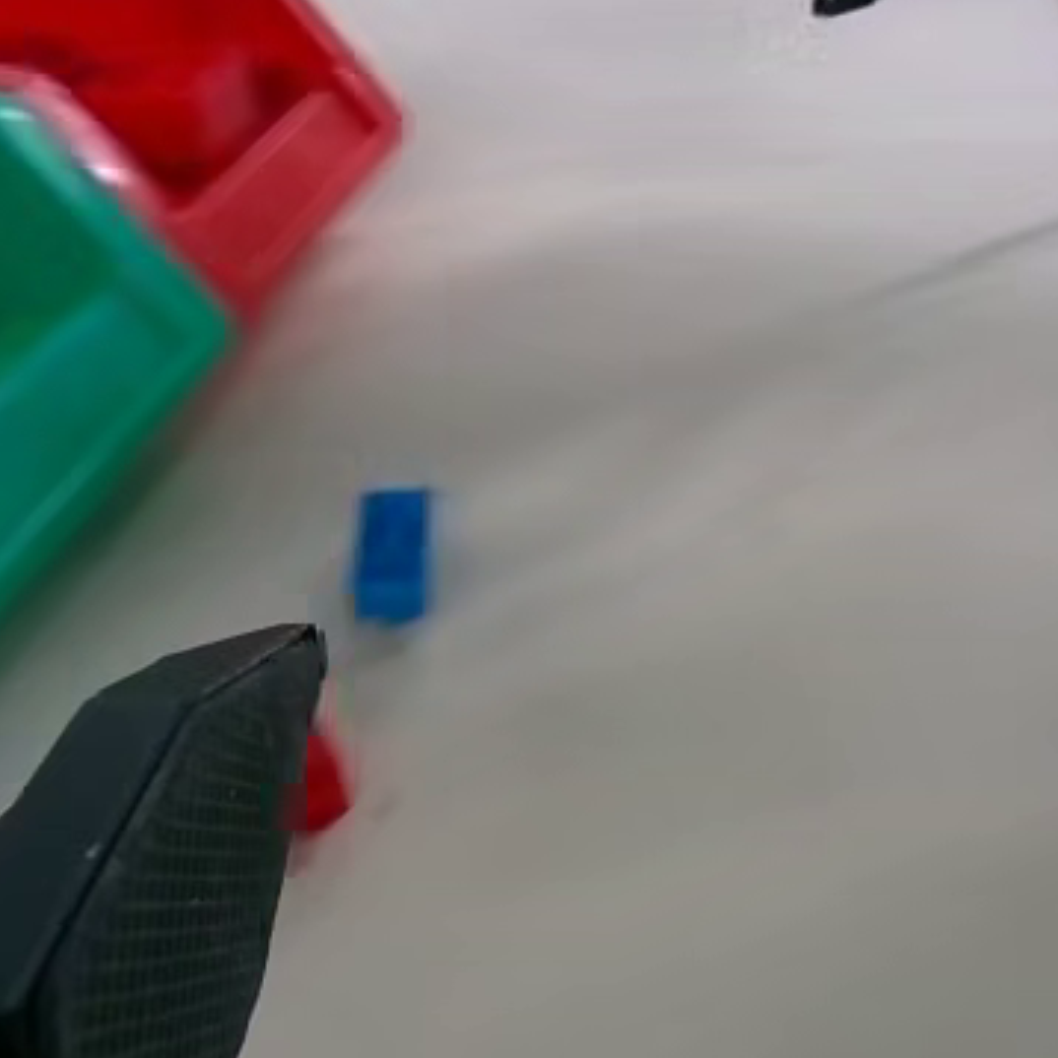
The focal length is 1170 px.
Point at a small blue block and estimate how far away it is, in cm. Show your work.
Position in the image: (391, 571)
Endpoints: (356, 557), (429, 557)
Size in pixels = 429 - 356 = 73 px
Actual size: about 1.5 cm
Distance = focal length * actual size / size in pixels = 1170 * 1.5 / 73 = 24.0 cm
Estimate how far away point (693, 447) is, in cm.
28.2
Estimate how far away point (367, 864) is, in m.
0.20
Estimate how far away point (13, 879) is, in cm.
6.2
